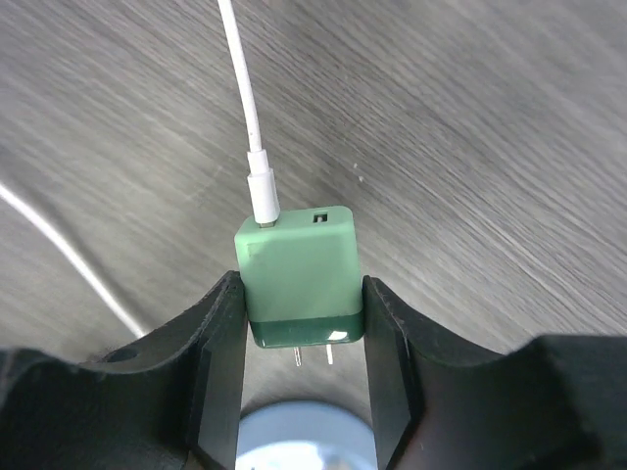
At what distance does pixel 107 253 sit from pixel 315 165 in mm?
114

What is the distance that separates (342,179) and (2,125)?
0.516 feet

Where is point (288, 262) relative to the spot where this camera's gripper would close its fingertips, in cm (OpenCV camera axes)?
(-0.5, -1.0, -2.3)

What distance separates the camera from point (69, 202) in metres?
0.185

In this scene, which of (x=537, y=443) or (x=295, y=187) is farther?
(x=295, y=187)

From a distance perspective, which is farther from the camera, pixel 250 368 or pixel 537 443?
pixel 250 368

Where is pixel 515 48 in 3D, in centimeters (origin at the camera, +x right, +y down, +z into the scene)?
(8.2, -7.7, 15.5)

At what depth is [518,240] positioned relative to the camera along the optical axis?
0.182 metres

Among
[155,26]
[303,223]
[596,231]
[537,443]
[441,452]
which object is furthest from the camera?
[596,231]

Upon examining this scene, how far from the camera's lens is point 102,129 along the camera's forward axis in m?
0.173

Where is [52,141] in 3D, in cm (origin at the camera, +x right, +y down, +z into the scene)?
(-12.1, -4.4, 17.5)

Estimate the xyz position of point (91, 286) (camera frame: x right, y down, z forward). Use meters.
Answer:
(-0.117, 0.026, 0.200)

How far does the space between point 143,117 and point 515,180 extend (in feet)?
0.555

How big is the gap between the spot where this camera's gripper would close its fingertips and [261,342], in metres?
0.028

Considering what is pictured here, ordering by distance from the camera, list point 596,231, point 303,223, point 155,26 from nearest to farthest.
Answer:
point 303,223 < point 155,26 < point 596,231

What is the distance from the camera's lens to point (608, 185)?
0.562ft

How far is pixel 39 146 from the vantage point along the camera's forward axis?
0.176 m

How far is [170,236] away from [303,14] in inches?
4.59

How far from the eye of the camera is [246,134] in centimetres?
17.1

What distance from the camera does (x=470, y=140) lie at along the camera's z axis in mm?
168

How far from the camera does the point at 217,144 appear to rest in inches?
6.80

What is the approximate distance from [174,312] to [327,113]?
0.128 m

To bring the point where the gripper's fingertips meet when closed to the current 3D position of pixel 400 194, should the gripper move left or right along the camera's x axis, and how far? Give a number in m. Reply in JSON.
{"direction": "right", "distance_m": 0.043}

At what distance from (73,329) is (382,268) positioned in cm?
17.1

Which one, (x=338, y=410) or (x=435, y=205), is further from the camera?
(x=338, y=410)

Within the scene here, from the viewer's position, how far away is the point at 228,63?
16.1cm

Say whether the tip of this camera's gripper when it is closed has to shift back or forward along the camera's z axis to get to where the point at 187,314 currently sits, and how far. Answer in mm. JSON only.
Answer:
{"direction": "back", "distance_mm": 49}
